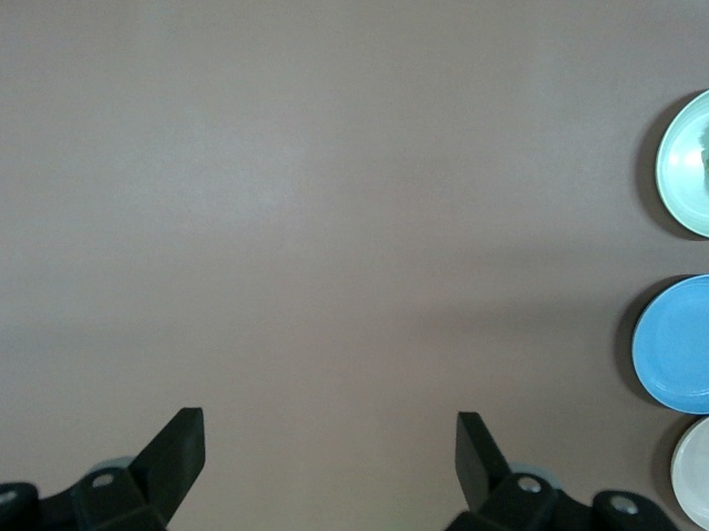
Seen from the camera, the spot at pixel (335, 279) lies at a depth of 59.8 centimetres.
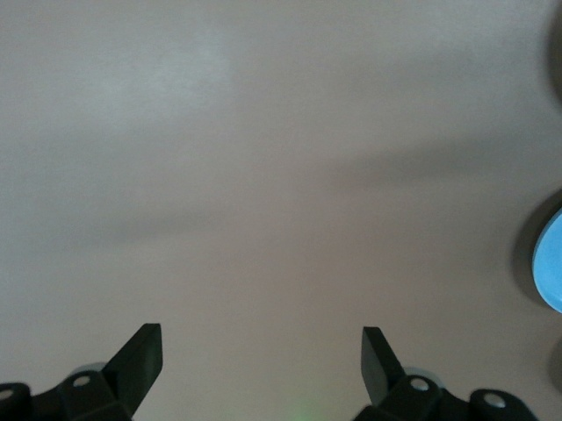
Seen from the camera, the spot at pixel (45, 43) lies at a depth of 37.5 centimetres.
